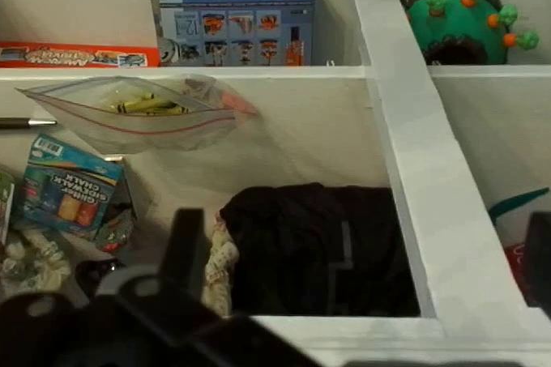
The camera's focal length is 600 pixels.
If the photo were flipped horizontally, which side would the plastic bag at 134,114 be on, left or right?
=> right
After a pan to centre the plastic bag at 134,114 that goes twice as far as needed, on which side of centre does the plastic bag at 134,114 end up, right or left?
=> right
